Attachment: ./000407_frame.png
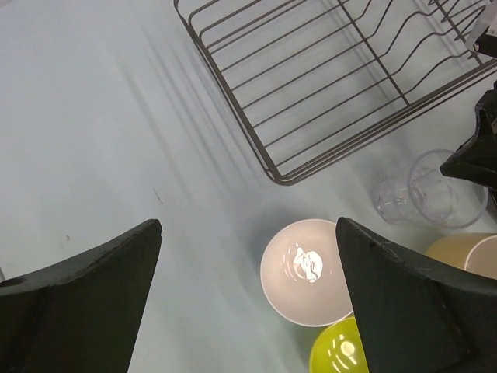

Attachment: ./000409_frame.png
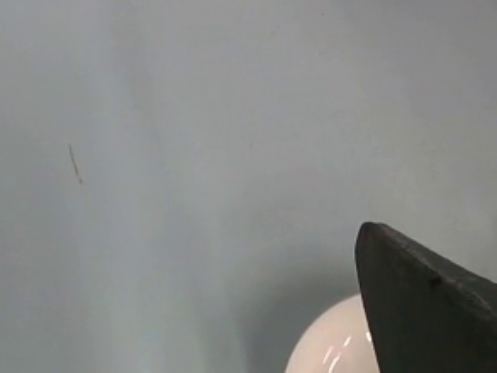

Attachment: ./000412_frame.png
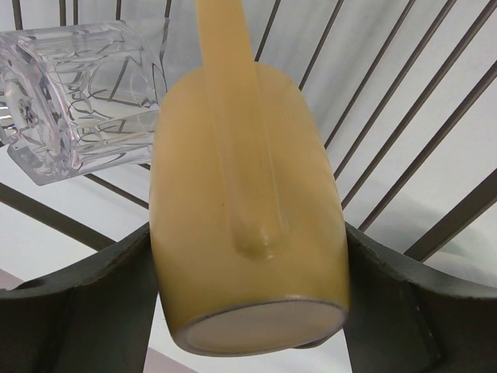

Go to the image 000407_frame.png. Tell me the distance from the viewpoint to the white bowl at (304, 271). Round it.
Approx. 38 centimetres

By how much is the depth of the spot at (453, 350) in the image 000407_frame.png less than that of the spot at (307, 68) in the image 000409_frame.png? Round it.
37 centimetres

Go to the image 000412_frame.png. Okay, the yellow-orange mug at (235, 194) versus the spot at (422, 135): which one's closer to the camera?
The yellow-orange mug at (235, 194)

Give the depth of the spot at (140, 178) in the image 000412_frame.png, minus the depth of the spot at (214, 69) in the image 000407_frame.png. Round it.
-13 centimetres

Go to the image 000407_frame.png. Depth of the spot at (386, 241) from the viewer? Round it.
Approx. 11 centimetres

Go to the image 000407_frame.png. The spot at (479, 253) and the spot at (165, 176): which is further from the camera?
The spot at (165, 176)

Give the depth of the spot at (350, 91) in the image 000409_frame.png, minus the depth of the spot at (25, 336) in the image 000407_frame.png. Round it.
38 centimetres

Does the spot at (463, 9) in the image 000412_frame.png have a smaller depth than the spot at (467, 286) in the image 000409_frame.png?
No

